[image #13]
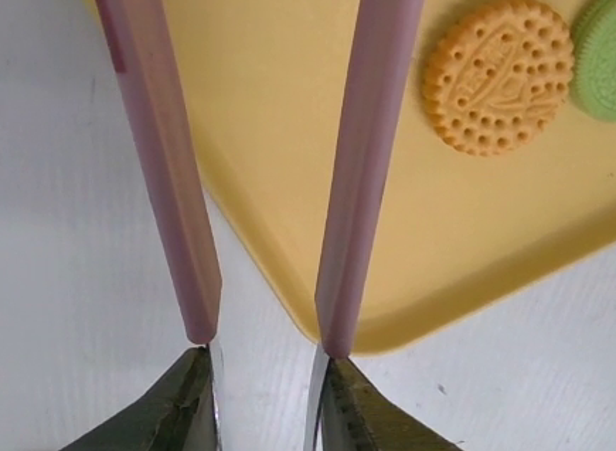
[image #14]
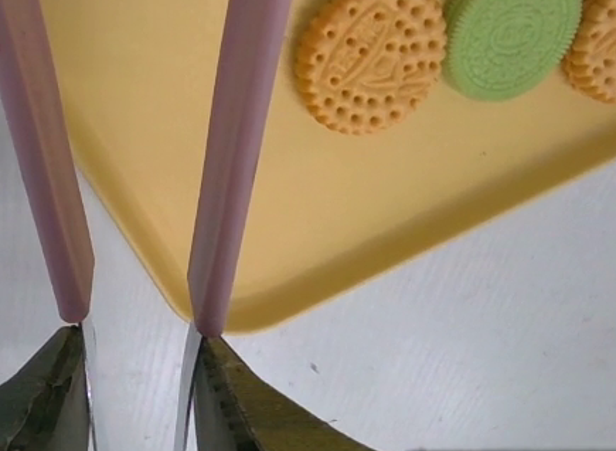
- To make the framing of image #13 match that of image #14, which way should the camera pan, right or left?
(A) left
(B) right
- B
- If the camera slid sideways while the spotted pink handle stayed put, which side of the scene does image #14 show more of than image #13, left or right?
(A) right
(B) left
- A
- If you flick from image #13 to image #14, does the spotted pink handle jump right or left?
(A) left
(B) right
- A
